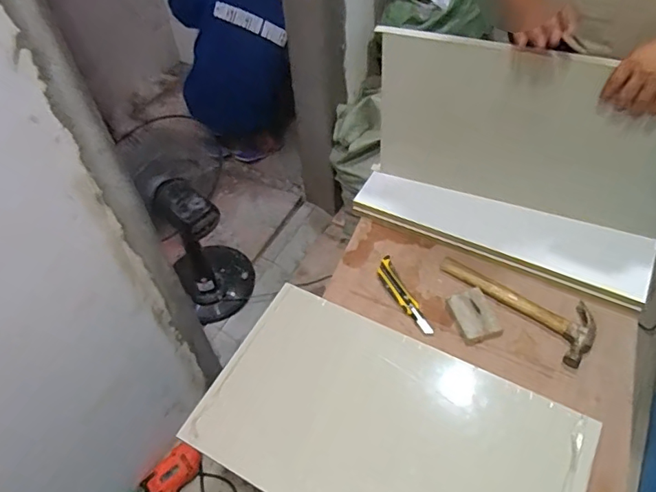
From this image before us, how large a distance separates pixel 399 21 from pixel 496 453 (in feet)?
3.809

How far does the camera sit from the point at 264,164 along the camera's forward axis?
1.970 meters

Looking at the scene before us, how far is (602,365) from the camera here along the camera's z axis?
957 mm

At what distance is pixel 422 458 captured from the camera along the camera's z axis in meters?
1.009

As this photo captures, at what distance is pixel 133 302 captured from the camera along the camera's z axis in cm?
103.7

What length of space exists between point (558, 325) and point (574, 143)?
0.367 meters

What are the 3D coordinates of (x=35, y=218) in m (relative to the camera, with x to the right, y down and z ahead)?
(-0.447, -0.041, 0.774)

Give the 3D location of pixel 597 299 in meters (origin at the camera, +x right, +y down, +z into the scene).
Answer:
(0.529, 0.106, 0.996)

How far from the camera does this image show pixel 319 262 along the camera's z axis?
1.741 meters

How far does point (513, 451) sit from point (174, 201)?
0.930 m

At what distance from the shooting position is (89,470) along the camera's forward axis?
1101mm

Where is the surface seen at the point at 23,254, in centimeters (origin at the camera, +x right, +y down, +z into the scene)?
(-47.1, 1.3, 78.4)

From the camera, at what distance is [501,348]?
38.20 inches

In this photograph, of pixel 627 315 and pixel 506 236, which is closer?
pixel 627 315

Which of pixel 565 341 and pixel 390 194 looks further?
pixel 390 194

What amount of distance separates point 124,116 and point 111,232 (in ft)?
5.047

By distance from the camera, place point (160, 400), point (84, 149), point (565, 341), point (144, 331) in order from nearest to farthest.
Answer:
point (84, 149) → point (565, 341) → point (144, 331) → point (160, 400)

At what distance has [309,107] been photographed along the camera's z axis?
1529 millimetres

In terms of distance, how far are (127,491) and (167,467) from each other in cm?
10.4

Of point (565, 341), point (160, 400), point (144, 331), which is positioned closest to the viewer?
point (565, 341)

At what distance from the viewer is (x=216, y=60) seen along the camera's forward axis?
1.633 m

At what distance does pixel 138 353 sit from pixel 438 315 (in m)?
0.648

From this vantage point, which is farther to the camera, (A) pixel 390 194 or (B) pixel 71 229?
(A) pixel 390 194
